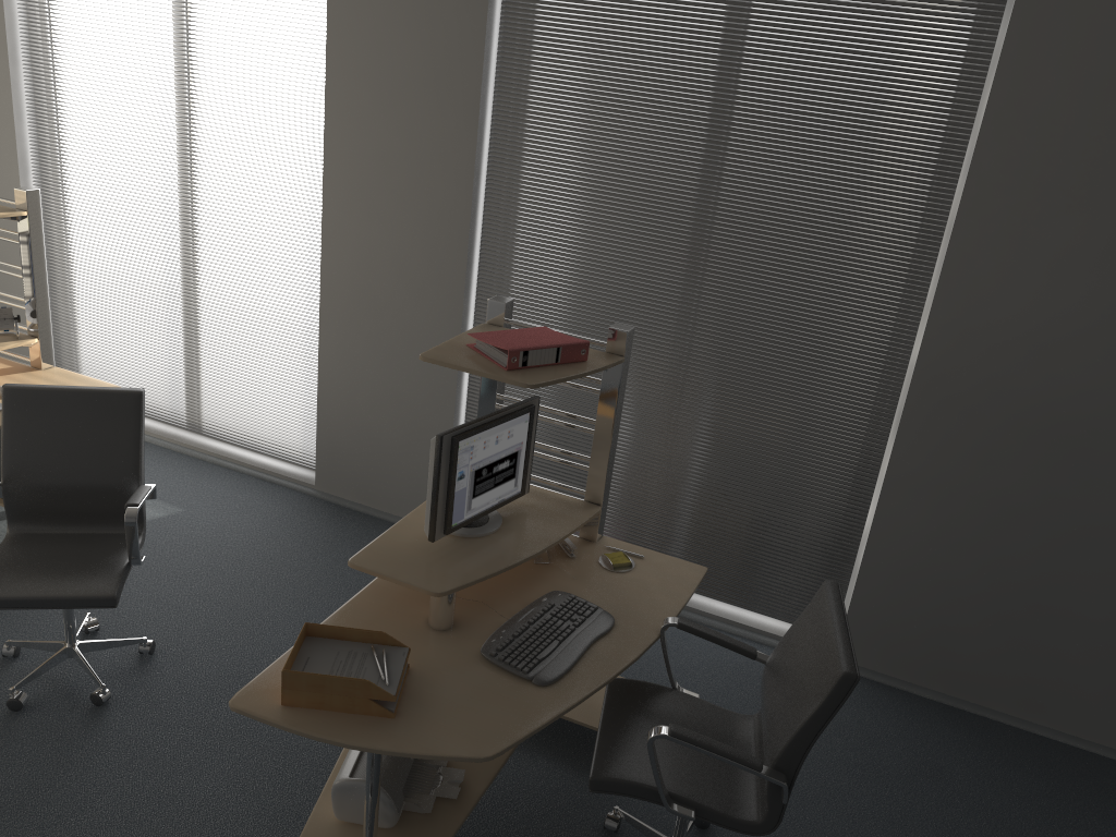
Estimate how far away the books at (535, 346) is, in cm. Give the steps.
Endpoints: (479, 351), (589, 341)
Actual size ≈ 37.1 cm
Size in pixels = √((589 − 479)² + (351 − 341)²) = 110 px
Focal length ≈ 970 px
Distance from the camera = focal length × actual size ÷ size in pixels = 970 × 37.1 ÷ 110 = 327.2 cm
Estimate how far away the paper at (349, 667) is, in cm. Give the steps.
Endpoints: (300, 647), (402, 672)
Actual size ≈ 29.1 cm
Size in pixels = √((402 − 300)² + (672 − 647)²) = 105 px
Distance from the camera = focal length × actual size ÷ size in pixels = 970 × 29.1 ÷ 105 = 268.8 cm
